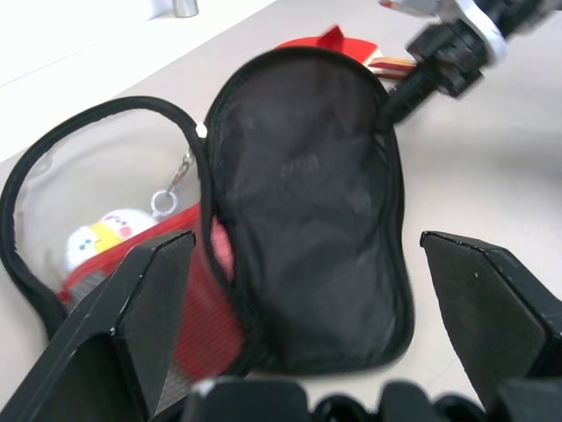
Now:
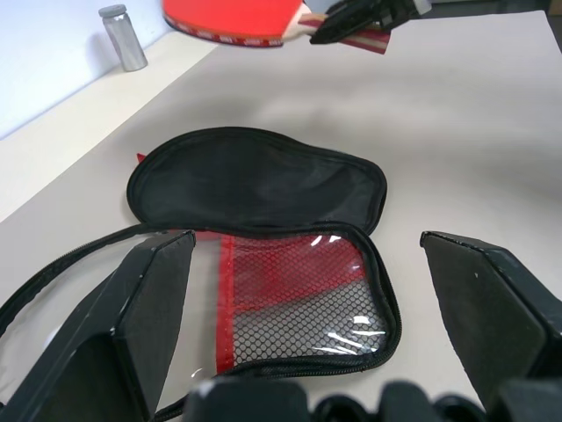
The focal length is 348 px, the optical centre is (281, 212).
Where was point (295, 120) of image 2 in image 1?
hidden
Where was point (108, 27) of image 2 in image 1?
out of view
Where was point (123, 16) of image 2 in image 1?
out of view
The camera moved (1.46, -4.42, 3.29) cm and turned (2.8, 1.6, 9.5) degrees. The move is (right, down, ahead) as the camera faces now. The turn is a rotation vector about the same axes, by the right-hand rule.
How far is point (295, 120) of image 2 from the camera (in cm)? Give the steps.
Match in image 1: hidden, so can't triangulate
Depth ≈ 43.1 cm
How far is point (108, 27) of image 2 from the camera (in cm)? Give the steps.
Match in image 1: out of view, so can't triangulate
Depth ≈ 63.8 cm
